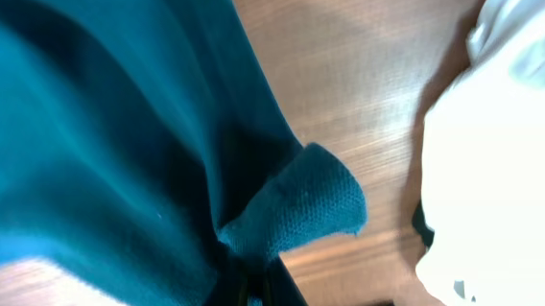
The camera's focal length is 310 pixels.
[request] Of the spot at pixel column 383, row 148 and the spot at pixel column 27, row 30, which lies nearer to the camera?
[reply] The spot at pixel column 27, row 30
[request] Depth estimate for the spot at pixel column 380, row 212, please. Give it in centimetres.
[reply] Roughly 29.8cm
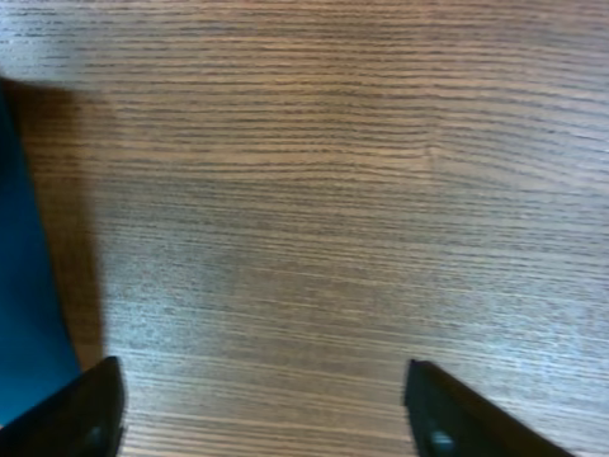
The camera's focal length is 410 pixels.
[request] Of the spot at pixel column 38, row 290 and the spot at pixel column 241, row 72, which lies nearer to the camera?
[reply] The spot at pixel column 241, row 72
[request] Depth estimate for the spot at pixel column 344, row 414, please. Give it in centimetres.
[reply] Roughly 19.3cm
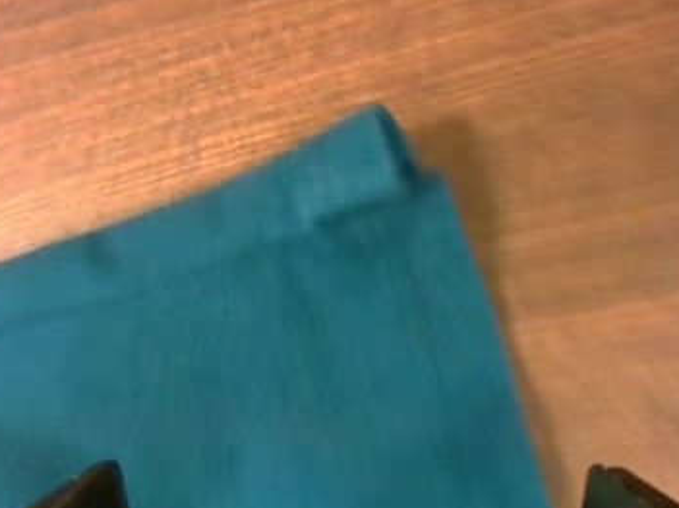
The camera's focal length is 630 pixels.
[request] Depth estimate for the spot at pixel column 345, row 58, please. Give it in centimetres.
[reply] Roughly 18.5cm
